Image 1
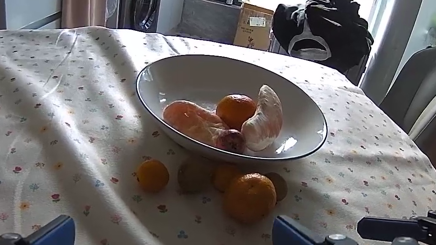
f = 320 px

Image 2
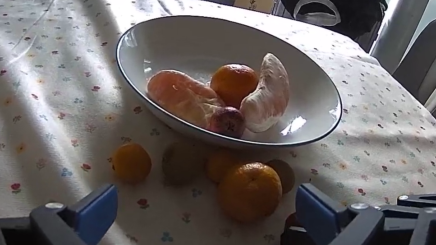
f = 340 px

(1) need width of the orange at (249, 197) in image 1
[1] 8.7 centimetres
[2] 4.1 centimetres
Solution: 2
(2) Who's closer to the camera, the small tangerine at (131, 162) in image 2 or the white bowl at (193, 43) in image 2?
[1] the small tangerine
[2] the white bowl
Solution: 1
